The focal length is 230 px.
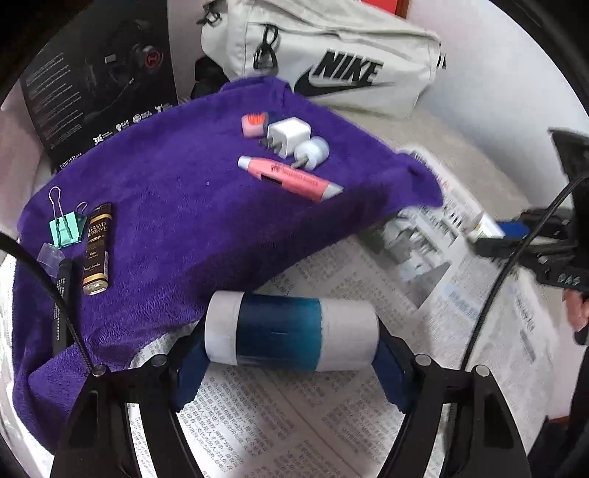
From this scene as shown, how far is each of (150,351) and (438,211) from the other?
254 mm

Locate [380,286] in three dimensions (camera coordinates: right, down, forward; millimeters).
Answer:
(58, 21, 138)

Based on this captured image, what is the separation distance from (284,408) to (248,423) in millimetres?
21

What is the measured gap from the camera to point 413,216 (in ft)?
0.564

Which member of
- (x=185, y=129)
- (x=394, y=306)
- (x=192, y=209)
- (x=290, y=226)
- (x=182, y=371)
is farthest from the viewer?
(x=185, y=129)

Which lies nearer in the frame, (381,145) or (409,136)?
(381,145)

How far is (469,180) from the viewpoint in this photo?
224mm

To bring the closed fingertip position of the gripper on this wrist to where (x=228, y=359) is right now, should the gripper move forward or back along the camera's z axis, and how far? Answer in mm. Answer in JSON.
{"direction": "back", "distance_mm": 45}

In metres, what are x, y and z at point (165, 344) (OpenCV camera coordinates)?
(-0.072, 0.052, 0.109)

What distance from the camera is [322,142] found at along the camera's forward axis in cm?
17.0

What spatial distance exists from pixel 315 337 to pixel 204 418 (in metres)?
0.079

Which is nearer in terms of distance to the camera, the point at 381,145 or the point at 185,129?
the point at 381,145

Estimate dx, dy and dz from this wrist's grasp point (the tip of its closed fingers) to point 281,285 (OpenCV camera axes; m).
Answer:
(-0.005, -0.017, 0.004)

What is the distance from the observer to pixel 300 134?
0.175m

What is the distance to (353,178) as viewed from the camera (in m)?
0.182

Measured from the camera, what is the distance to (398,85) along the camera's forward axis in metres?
0.227

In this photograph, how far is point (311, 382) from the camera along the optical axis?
0.350 feet

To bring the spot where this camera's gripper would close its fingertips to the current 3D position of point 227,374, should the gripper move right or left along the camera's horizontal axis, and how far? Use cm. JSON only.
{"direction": "left", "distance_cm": 3.4}

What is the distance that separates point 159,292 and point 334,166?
0.170m

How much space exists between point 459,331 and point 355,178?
0.149 m

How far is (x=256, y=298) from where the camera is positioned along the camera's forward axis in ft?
0.308

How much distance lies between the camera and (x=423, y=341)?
0.119 m

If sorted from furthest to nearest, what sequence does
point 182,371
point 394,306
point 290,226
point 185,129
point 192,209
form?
1. point 185,129
2. point 192,209
3. point 394,306
4. point 290,226
5. point 182,371

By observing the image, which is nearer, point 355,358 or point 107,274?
point 355,358

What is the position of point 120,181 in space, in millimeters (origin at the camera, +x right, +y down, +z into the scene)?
(-166, -72, 165)

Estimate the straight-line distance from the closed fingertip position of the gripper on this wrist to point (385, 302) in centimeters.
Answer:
6.1

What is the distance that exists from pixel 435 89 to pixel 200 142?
604mm
